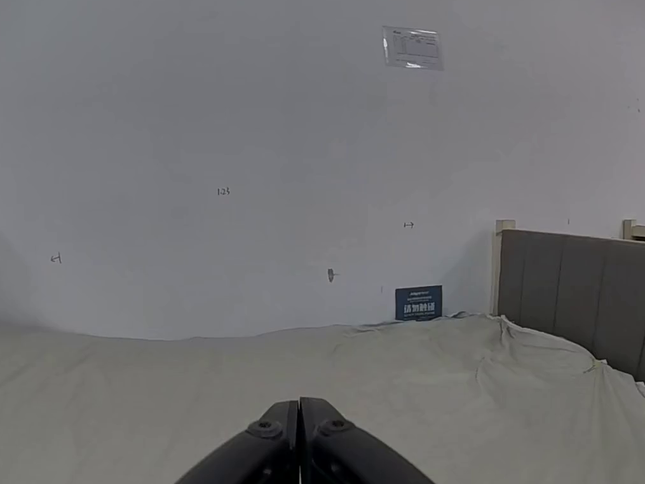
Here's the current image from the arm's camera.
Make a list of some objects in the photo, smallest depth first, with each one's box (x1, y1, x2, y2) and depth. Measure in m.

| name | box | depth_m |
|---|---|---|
| white paper sign | [383, 26, 443, 71] | 1.138 |
| dark blue box | [395, 286, 442, 321] | 1.220 |

